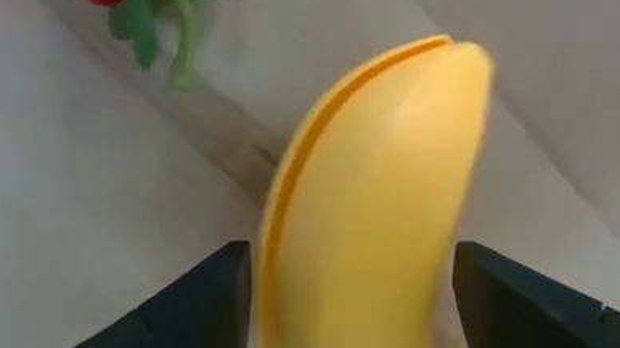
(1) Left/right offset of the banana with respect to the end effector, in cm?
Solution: 0.3 cm left
